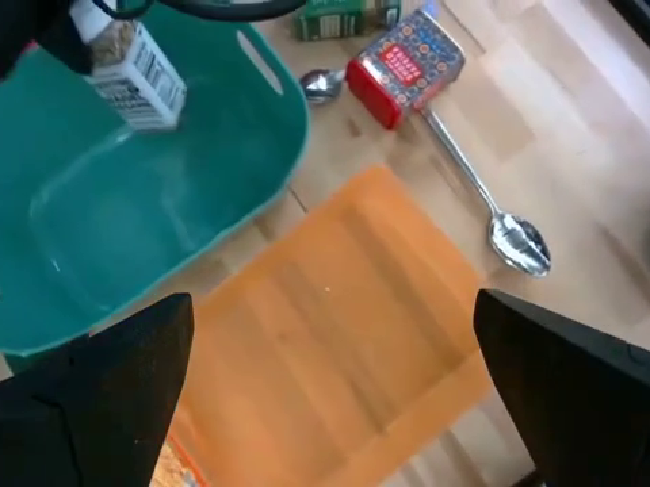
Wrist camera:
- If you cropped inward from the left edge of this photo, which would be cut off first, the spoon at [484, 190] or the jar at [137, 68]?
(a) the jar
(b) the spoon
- a
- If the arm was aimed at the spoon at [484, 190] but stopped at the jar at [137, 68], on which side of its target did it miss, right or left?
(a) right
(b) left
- b
